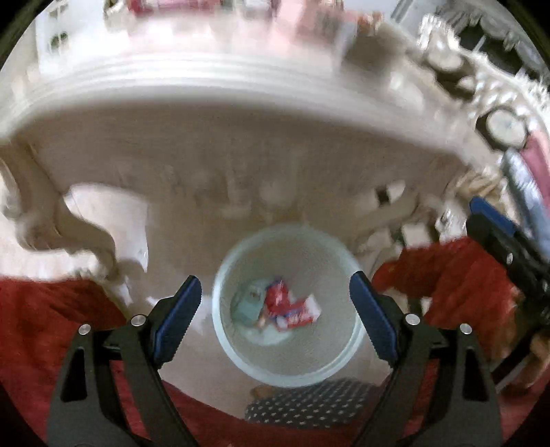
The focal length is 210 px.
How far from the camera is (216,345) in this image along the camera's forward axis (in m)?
0.430

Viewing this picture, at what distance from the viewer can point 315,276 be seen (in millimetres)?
419

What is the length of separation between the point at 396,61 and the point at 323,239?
294 mm

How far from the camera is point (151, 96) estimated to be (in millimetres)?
83

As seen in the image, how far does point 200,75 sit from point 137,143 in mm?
99

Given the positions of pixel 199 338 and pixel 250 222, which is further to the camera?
pixel 250 222

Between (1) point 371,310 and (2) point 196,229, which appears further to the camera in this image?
(2) point 196,229

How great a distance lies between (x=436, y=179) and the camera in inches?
12.16

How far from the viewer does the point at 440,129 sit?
16.2 centimetres

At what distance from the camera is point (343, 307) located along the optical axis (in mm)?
358

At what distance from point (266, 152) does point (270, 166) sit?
20 millimetres

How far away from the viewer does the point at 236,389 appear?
39.1 cm

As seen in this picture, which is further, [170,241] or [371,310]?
[170,241]

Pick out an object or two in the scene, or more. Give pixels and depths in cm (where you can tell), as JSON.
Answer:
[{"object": "red box", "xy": [287, 306], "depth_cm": 44.1}, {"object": "wastebasket", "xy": [220, 330], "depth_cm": 24.7}, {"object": "teal box", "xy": [246, 304]}]

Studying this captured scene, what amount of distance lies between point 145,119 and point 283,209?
20.2 cm

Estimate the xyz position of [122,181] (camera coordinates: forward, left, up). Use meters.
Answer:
(0.184, 0.166, 0.046)

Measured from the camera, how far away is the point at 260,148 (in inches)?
6.75

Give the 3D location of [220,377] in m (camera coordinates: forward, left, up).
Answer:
(0.396, 0.129, -0.368)
